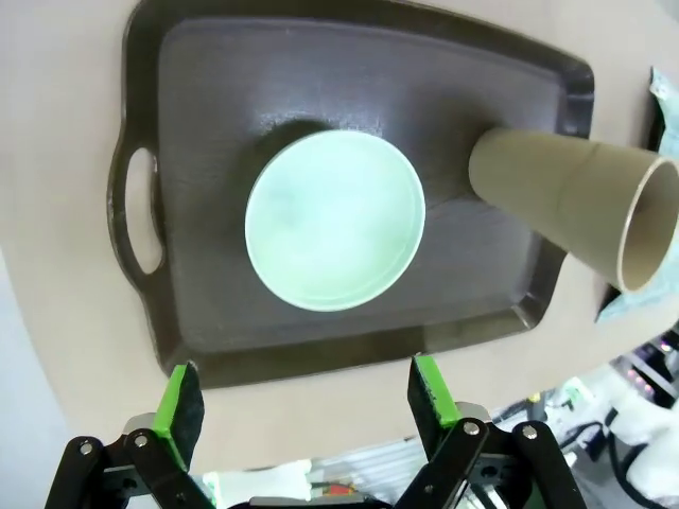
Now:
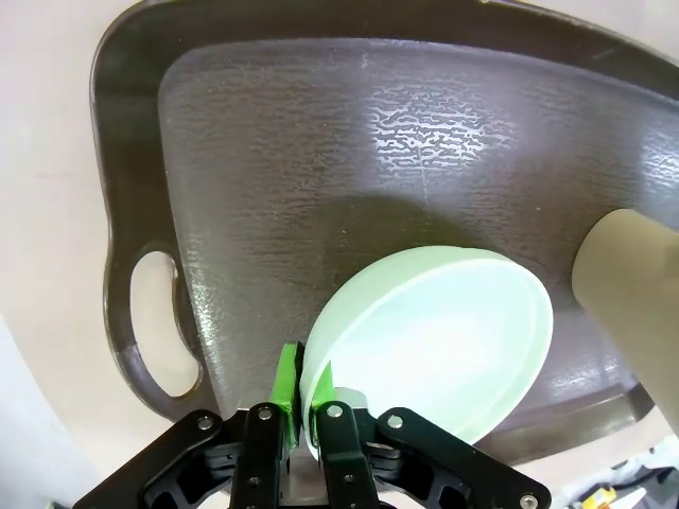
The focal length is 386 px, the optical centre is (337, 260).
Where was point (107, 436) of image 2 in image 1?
[72, 348]
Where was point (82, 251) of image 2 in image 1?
[83, 158]
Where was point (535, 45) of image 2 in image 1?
[393, 22]
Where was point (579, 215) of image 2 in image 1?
[436, 135]
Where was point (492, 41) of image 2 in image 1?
[366, 21]
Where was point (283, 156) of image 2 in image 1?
[235, 88]
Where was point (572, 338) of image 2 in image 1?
[449, 236]
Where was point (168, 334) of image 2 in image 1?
[142, 222]
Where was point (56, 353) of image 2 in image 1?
[40, 257]
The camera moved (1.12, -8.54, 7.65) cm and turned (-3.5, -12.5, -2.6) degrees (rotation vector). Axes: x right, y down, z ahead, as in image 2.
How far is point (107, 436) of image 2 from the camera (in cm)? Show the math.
In image 1: (72, 348)
Lens distortion: too large to triangulate
Depth ≈ 23.4 cm
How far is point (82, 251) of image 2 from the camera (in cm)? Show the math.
In image 1: (83, 158)
Lens distortion: too large to triangulate
Depth ≈ 16.6 cm
